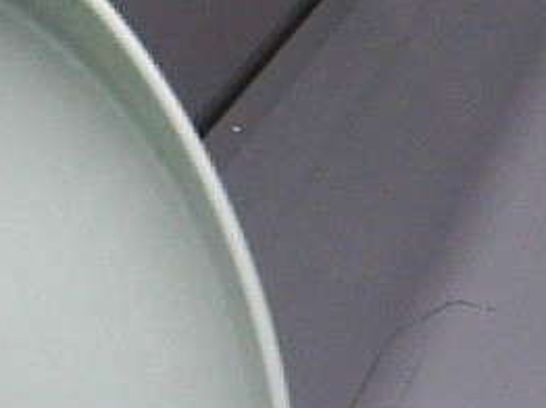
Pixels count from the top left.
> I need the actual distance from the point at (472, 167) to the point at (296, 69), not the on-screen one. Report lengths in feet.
Roughly 1.6 feet in a straight line.
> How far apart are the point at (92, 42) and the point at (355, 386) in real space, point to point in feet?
4.5 feet
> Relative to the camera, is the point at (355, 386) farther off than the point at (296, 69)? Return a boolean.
false
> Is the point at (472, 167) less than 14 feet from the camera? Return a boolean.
true
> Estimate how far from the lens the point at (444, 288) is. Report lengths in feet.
Maybe 5.4 feet.
